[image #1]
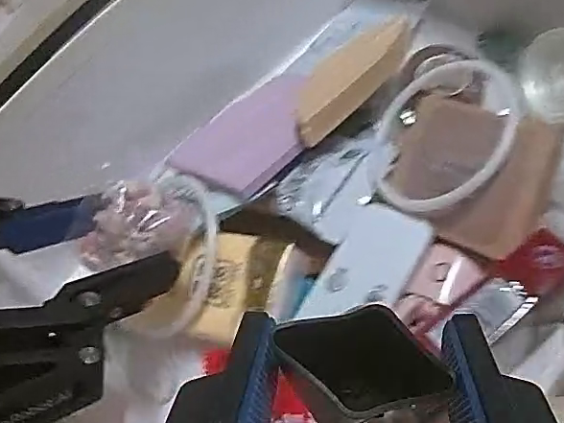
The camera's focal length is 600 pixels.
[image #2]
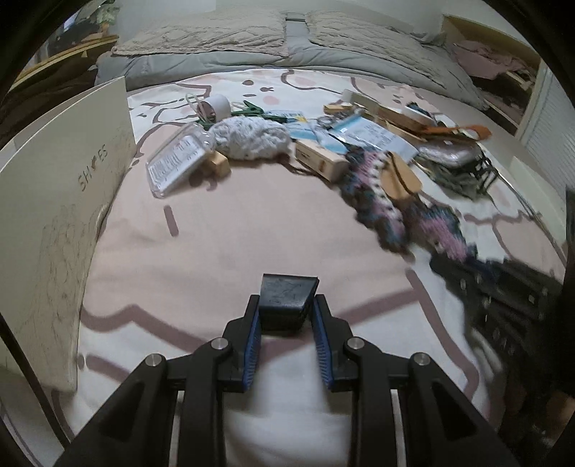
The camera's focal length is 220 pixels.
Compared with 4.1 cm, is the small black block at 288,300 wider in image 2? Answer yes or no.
no
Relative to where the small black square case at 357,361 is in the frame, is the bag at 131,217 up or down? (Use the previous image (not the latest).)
up
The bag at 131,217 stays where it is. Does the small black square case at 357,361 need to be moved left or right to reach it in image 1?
left
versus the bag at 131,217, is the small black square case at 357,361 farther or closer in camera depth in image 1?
closer
